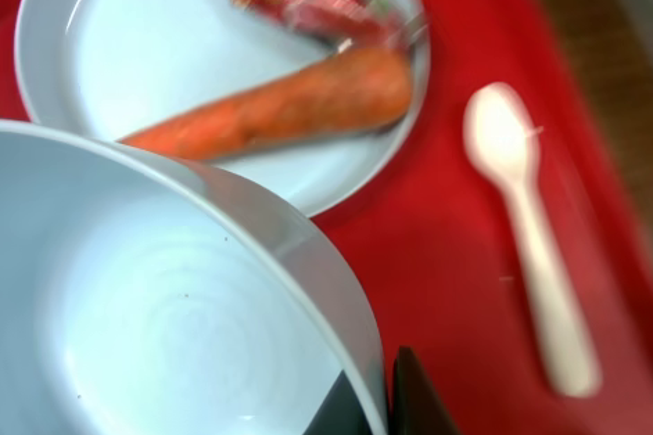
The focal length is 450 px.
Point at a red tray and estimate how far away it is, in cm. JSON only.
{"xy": [420, 234], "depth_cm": 22.9}
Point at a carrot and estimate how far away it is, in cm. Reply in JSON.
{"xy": [347, 96], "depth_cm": 20.1}
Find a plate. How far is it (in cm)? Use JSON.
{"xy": [140, 45], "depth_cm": 23.3}
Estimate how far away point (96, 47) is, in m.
0.23
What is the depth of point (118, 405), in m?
0.11
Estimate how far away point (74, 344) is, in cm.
11.3
